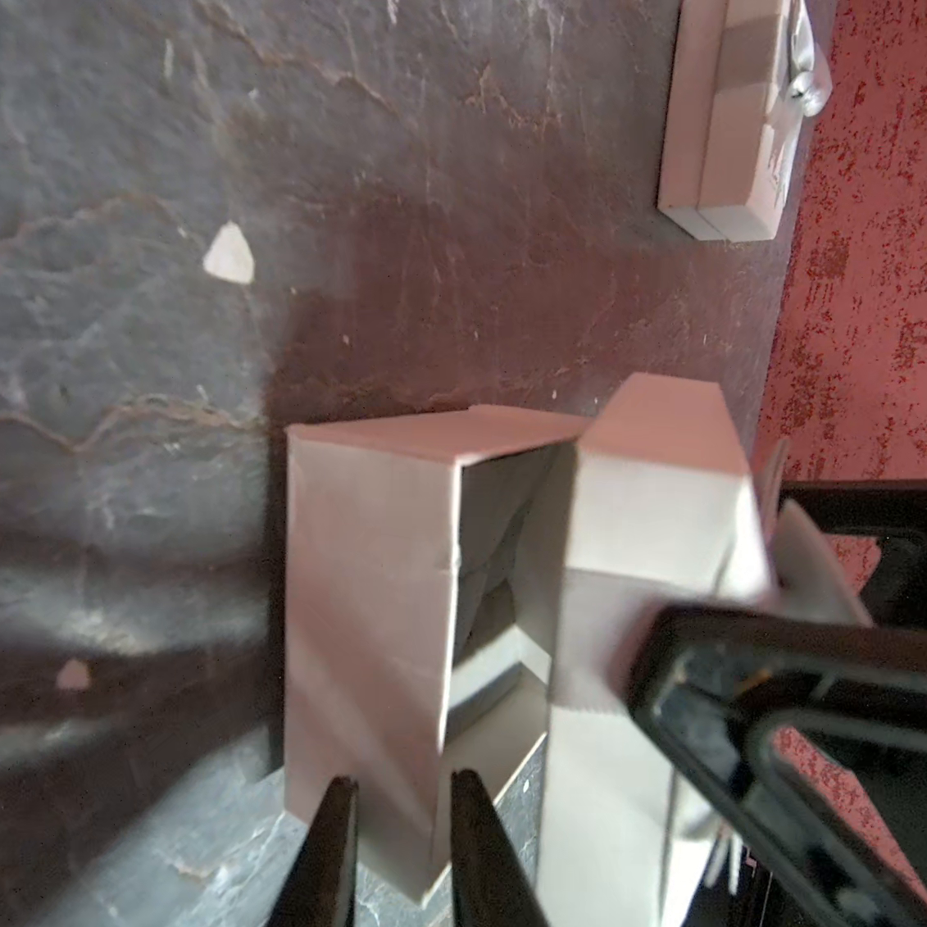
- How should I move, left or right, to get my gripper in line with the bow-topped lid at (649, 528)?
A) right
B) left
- A
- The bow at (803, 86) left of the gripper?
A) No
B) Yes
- A
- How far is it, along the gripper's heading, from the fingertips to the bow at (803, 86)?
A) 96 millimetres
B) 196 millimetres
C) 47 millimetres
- B
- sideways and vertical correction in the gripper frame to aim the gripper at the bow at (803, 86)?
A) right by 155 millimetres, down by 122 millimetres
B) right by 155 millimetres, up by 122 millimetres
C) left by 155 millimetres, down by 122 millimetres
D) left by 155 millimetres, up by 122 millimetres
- B
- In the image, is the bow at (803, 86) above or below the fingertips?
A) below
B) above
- B
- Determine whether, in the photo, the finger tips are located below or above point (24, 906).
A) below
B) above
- B
